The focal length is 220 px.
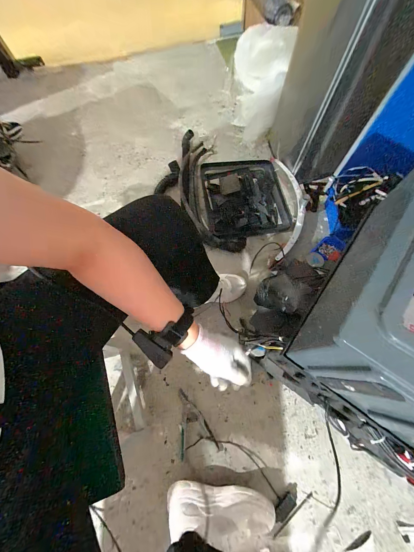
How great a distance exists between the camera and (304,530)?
57.0 centimetres

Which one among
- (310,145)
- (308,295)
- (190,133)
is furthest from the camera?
(190,133)

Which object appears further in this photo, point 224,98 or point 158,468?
point 224,98

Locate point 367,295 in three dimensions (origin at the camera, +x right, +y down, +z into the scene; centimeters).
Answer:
(15.7, 1.9, 21.6)

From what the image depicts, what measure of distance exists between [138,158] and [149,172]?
4.67 inches

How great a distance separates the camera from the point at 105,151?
1.051 meters

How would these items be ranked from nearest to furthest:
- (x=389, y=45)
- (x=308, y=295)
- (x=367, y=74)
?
(x=308, y=295) < (x=389, y=45) < (x=367, y=74)

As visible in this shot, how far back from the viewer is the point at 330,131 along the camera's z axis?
2.609ft

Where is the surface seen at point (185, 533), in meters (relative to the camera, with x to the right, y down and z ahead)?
(-0.049, 0.575, 0.492)

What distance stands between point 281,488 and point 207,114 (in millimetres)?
1453

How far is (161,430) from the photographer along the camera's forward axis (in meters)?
0.665

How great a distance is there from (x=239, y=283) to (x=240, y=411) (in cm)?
40.6

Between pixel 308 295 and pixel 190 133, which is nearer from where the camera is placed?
pixel 308 295

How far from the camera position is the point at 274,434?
2.159 feet

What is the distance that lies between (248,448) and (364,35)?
3.797 ft

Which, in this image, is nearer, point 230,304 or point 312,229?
point 230,304

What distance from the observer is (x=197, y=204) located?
2.995 feet

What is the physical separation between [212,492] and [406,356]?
0.630 m

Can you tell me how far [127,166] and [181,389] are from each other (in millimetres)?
972

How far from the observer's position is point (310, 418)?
2.182 feet

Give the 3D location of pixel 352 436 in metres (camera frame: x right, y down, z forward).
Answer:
(0.342, 0.377, 0.517)

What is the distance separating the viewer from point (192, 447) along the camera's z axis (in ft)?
2.111

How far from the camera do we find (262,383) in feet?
2.304
